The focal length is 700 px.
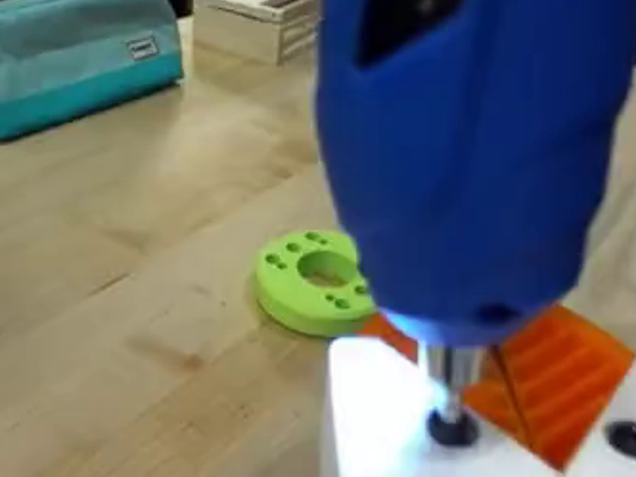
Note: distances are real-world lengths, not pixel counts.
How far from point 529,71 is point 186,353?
1.090 ft

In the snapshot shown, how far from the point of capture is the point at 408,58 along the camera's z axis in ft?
0.245

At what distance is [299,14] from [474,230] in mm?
677

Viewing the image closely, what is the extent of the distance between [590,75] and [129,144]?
510 mm

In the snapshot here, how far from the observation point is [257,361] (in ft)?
1.253

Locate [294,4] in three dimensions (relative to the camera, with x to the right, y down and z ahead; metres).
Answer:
(-0.024, -0.235, 0.708)

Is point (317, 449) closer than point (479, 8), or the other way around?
point (479, 8)

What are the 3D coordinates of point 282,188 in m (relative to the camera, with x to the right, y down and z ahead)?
(-0.027, -0.037, 0.524)

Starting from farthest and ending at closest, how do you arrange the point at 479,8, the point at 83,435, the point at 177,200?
the point at 177,200, the point at 83,435, the point at 479,8

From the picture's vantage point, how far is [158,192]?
1.647ft

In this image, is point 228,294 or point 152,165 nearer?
point 228,294

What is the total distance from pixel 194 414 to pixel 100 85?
33.3cm

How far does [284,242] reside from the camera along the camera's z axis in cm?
43.6

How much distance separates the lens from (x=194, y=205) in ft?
1.622

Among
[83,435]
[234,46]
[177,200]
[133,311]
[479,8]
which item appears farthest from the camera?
[234,46]

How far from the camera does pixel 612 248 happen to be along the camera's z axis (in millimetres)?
515

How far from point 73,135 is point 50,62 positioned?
58 millimetres

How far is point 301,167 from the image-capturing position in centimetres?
55.3

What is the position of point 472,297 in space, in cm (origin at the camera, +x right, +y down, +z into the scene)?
(1.8, 0.7, 8.4)

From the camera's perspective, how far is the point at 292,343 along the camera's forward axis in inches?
15.58

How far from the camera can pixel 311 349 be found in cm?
39.3

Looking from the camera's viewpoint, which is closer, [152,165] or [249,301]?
[249,301]
